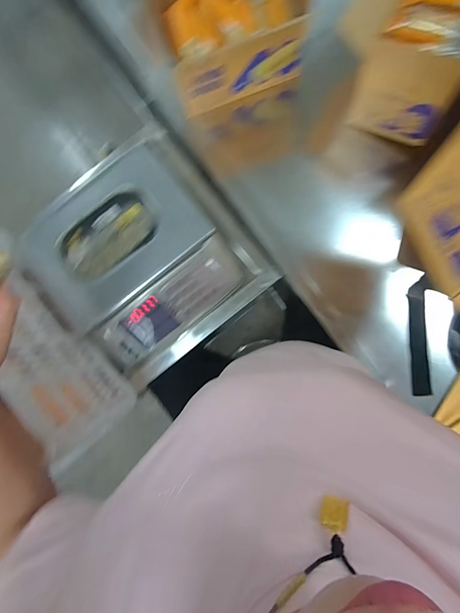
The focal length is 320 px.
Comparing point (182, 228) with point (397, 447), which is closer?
point (397, 447)

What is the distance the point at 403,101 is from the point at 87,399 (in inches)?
26.93

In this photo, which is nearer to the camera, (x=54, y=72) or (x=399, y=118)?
(x=399, y=118)

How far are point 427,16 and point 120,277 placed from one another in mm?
647

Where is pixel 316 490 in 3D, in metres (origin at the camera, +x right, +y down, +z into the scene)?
(0.057, 0.121, 0.208)

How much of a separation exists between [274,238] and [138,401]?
0.420 m

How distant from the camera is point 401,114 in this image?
1.726ft

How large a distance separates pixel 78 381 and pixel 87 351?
0.104m

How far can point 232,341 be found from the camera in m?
1.143

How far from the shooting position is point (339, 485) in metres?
0.210

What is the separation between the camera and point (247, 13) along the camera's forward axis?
54.8 cm

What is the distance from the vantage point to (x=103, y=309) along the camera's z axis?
1.944 feet

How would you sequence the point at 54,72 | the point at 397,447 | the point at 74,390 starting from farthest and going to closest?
the point at 54,72, the point at 74,390, the point at 397,447

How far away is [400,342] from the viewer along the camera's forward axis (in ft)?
1.869

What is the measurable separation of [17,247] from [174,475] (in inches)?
21.69

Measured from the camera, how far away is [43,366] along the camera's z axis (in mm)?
477

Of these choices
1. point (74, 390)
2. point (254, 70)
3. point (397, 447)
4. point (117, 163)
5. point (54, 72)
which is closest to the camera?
point (397, 447)

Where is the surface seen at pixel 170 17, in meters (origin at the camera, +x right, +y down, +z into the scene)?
(-0.097, -0.468, 0.513)

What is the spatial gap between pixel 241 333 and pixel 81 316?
0.665 metres

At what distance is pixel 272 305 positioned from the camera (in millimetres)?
1136

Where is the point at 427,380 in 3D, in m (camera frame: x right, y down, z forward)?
(0.345, 0.130, 0.553)

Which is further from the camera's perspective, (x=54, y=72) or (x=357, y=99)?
(x=54, y=72)

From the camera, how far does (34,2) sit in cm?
110.7
